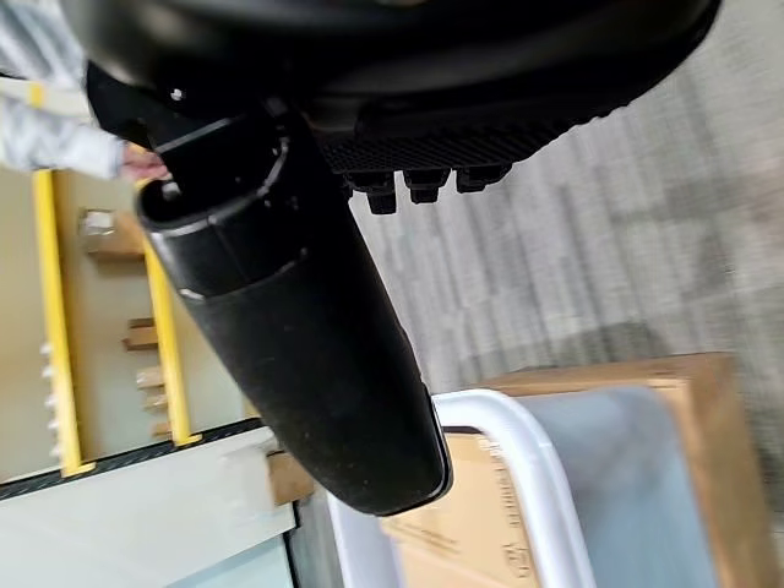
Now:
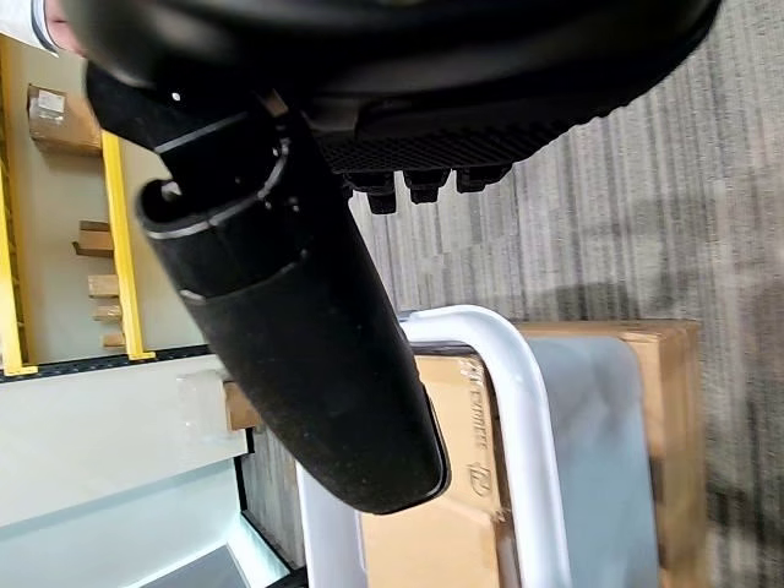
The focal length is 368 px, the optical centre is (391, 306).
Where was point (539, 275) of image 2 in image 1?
[560, 320]
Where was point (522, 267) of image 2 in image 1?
[540, 315]
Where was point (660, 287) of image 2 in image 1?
[684, 322]
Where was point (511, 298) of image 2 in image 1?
[536, 346]
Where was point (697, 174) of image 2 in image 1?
[692, 209]
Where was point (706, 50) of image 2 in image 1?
[674, 96]
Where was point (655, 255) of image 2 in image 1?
[669, 291]
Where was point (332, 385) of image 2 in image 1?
on the gripper
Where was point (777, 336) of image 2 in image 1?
out of view
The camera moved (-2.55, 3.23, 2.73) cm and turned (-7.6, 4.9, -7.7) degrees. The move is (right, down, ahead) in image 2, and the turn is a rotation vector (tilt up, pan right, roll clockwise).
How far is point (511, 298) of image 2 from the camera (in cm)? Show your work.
In image 1: (536, 346)
Lens distortion: small
Corrected for the turn = (536, 346) rotated by (7.6, -4.9, 7.7) degrees = (497, 313)
Shift in y = 313 − 298 = 15 px
Pixels from centre = 313 − 306 = 7 px
Depth = (focal length × move down − pixels from centre × move ahead) / shift = (368 × 3.23 − 7 × 2.73) / 15 = (1188.64 − 19.11) / 15 = 1169.53 / 15 = 78.0 cm
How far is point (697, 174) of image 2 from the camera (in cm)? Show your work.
In image 1: (692, 209)
Lens distortion: small
Corrected for the turn = (692, 209) rotated by (7.6, -4.9, 7.7) degrees = (665, 202)
Shift in x = 665 − 697 = -32 px
Pixels from centre = 665 − 391 = 274 px
Depth = (focal length × move right − pixels from centre × move ahead) / shift = (368 × (-2.55) − 274 × 2.73) / (-32) = (-938.4 − 748.02) / (-32) = -1686.42 / (-32) = 52.7 cm
